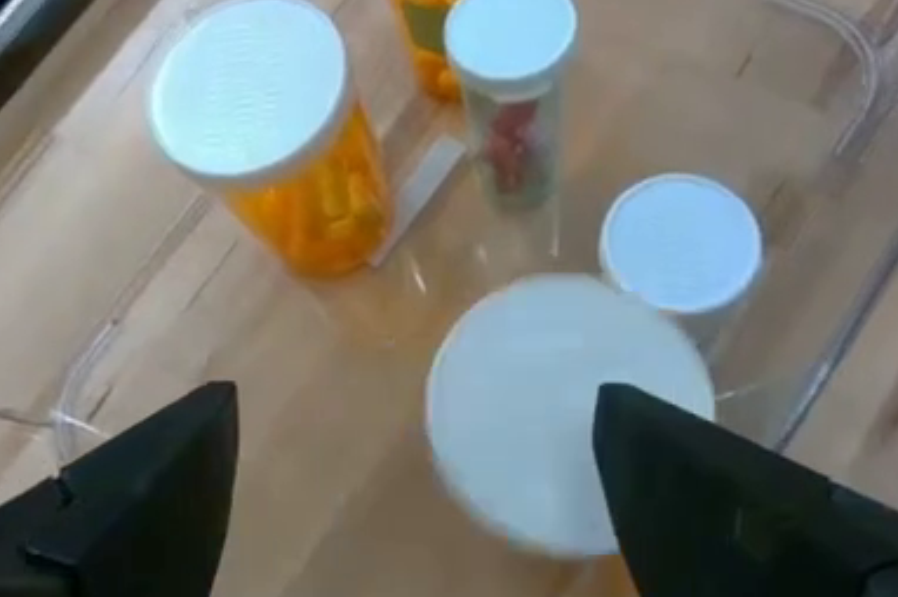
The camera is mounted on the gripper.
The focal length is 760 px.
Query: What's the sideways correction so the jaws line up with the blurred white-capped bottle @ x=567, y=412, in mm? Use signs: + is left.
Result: -25
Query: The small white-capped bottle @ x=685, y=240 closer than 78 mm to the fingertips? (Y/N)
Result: Y
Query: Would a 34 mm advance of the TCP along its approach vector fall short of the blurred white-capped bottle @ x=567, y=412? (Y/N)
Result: N
